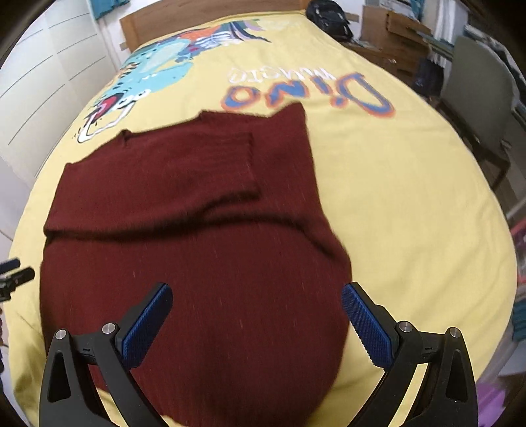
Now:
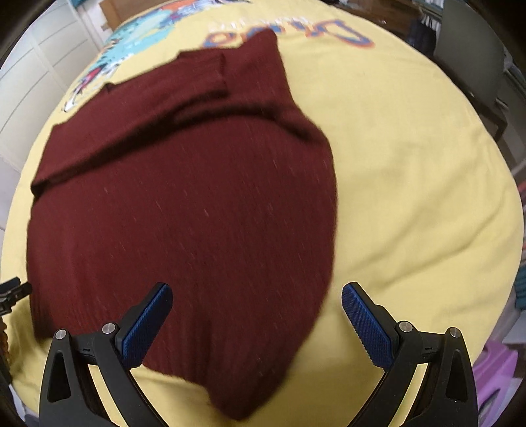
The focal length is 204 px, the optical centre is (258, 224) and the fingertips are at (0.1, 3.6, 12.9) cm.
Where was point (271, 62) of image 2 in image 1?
[300, 153]
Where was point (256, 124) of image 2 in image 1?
[285, 235]
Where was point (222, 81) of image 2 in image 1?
[254, 181]
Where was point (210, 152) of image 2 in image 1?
[243, 265]
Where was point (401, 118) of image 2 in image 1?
[416, 217]
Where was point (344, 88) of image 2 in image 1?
[367, 184]
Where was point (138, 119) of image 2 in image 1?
[164, 207]
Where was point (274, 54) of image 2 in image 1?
[304, 140]
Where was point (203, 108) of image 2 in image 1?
[233, 210]
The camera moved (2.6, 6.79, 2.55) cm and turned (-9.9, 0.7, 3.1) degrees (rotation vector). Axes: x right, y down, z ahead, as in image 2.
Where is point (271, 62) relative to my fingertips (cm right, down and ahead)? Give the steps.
Same point in image 1: (300, 153)
Lens distortion: too large to triangulate
Depth by eye: about 18.4 cm
Right of the camera: about 1.5 cm
Down from the camera: about -19.3 cm
Offset = (right, down, depth) - fingertips = (1.5, -19.3, 18.4) - (0.1, 3.6, 12.9) = (1.4, -22.9, 5.5) cm
If I closed now, would that point be between the fingertips? no
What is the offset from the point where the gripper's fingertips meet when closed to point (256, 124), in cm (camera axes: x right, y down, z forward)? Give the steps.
Same point in image 1: (285, 235)
Lens distortion: too large to triangulate
Depth by eye: about 16.9 cm
Right of the camera: about -0.2 cm
Down from the camera: about -9.1 cm
Offset = (right, down, depth) - fingertips = (-0.2, -9.1, 16.9) - (0.1, 3.6, 12.9) = (-0.3, -12.7, 4.0) cm
If I closed now, would that point be between the fingertips? no
